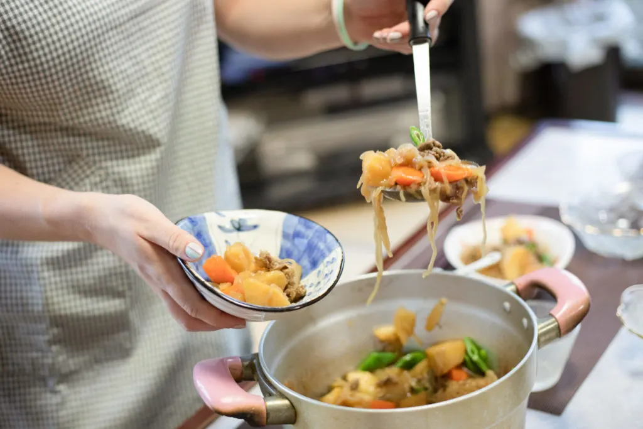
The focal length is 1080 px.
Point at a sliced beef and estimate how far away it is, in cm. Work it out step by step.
Location: (289, 272)
Edges: (260, 251), (303, 296)
Apparent size = √((303 - 260)² + (296 - 251)²) = 62 px
True size ≈ 5.5 cm
Distance = focal length × true size / apparent size = 1080 × 5.5 / 62 = 95.8 cm
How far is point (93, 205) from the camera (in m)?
0.97
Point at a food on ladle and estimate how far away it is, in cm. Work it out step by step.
Location: (422, 179)
Edges: (374, 218), (461, 160)
Apparent size = √((461 - 374)² + (218 - 160)²) = 105 px
True size ≈ 9.6 cm
Distance = focal length × true size / apparent size = 1080 × 9.6 / 105 = 98.7 cm
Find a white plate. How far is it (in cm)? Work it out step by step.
Location: (540, 235)
Edges: (444, 242), (572, 237)
Apparent size = √((572 - 444)² + (242 - 237)²) = 128 px
True size ≈ 15.3 cm
Distance = focal length × true size / apparent size = 1080 × 15.3 / 128 = 129.1 cm
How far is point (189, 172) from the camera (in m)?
1.21
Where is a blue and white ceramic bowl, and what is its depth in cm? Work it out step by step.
Location: (272, 242)
Edges: (176, 223), (343, 264)
Apparent size = √((343 - 176)² + (264 - 223)²) = 172 px
True size ≈ 15.9 cm
Distance = focal length × true size / apparent size = 1080 × 15.9 / 172 = 99.8 cm
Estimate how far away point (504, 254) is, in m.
1.22
